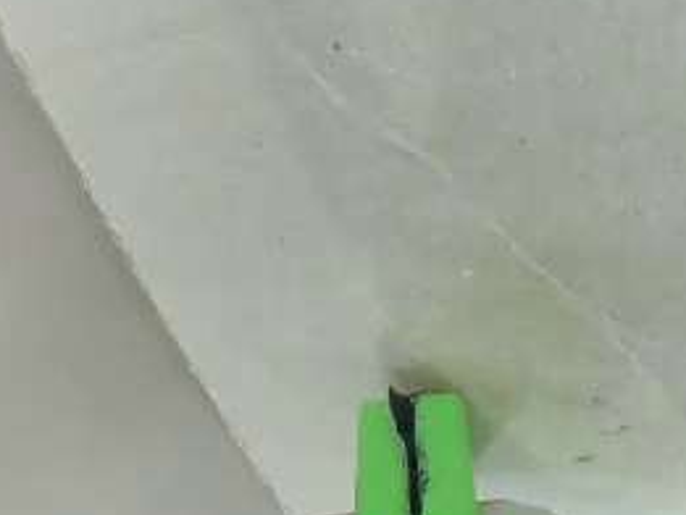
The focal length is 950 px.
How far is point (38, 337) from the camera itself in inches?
9.01

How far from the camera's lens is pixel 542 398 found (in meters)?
0.14

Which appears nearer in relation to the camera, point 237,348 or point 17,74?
point 237,348

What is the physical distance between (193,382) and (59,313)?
0.04 metres

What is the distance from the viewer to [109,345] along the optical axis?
0.23m

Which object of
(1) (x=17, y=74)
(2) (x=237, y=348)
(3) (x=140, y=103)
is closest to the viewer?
(3) (x=140, y=103)

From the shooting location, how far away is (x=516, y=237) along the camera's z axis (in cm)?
12.4

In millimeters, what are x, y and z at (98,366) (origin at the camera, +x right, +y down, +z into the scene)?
(-61, 28, 233)

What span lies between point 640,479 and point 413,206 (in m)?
0.06

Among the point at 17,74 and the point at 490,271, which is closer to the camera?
the point at 490,271

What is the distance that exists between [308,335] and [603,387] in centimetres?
4.7

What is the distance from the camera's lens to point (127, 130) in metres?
0.14

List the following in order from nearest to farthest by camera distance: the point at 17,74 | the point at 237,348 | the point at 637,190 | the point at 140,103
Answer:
the point at 637,190 → the point at 140,103 → the point at 237,348 → the point at 17,74

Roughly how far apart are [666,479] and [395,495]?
1.80 inches

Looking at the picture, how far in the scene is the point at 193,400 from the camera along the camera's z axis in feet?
0.78

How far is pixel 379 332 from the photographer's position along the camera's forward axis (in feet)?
0.47

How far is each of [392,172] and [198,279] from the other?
0.140 ft

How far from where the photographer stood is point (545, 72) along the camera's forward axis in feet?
0.36

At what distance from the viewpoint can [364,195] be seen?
130 mm

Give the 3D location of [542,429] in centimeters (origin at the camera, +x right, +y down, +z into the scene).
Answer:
(3.1, 2.7, 14.3)

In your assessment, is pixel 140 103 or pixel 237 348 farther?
pixel 237 348

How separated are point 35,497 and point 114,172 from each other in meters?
0.15

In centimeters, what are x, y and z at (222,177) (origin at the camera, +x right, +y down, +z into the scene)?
(-1.8, -1.2, 13.9)
